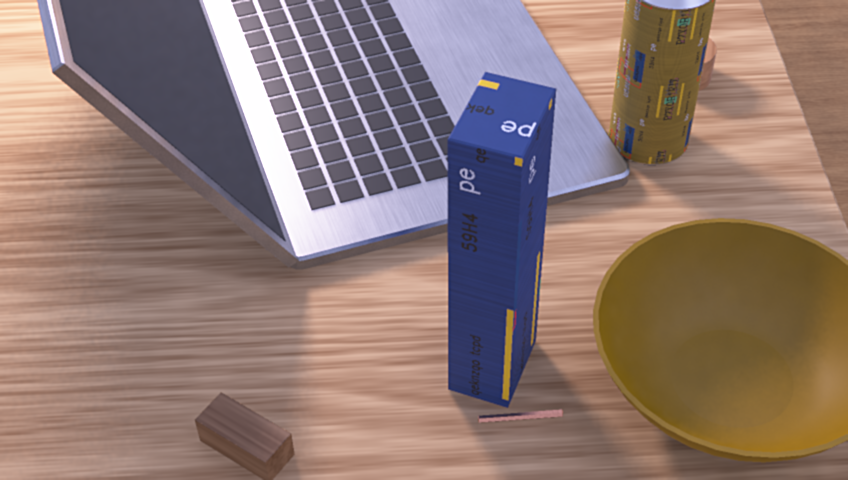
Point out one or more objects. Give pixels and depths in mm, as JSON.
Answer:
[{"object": "bowl", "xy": [730, 337], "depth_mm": 725}, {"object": "block", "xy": [245, 437], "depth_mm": 664}]

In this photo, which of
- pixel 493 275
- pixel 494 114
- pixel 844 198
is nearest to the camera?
pixel 494 114

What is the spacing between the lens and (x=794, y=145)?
839 millimetres

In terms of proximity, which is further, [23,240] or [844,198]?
[844,198]

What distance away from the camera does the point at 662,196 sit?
808 millimetres

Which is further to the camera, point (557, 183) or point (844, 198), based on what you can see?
point (844, 198)

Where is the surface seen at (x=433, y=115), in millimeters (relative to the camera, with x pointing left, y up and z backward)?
(-6, 84, -845)

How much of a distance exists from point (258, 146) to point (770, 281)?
0.337m

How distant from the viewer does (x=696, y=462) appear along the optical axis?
67.3 centimetres

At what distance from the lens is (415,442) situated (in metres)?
0.684

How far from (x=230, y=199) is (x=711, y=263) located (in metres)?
0.281

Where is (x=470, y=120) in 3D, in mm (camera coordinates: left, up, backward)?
(-21, 55, -574)

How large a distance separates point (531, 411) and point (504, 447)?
1.12 inches

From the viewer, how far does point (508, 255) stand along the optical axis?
60.7cm

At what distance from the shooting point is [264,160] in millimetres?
820

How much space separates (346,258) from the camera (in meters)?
0.776

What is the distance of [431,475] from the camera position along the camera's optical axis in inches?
26.38

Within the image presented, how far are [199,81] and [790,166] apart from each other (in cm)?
38.8
